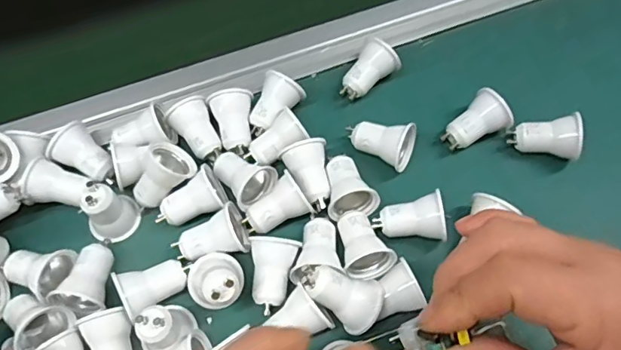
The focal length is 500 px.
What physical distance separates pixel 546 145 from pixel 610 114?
0.362ft

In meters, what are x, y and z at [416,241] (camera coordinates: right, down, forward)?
(0.070, 0.044, 0.333)

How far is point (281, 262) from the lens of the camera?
30.9 cm

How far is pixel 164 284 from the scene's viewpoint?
0.304 m

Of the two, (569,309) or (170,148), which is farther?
(170,148)

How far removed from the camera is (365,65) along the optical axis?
14.68 inches

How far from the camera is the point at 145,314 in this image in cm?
27.8

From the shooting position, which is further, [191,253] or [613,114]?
[613,114]

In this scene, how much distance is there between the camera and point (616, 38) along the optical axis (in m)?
0.415

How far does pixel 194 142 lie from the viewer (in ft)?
1.156

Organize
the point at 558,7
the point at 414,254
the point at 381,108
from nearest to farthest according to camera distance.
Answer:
the point at 414,254, the point at 381,108, the point at 558,7

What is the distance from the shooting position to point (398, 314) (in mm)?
293

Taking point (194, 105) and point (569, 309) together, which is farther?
point (194, 105)

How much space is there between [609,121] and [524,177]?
0.104 m

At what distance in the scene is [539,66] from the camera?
1.390 feet

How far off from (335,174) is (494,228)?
13.6cm

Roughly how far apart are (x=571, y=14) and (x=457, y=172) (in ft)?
0.600

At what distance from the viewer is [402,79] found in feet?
1.290

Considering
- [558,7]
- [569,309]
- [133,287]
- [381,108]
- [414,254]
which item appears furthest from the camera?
[558,7]

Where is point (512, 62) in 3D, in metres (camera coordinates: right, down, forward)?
(0.170, -0.095, 0.424)

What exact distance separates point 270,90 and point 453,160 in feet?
0.469

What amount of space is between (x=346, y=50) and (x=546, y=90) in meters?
0.171

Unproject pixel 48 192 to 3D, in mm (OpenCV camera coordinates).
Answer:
(-174, 12, 334)
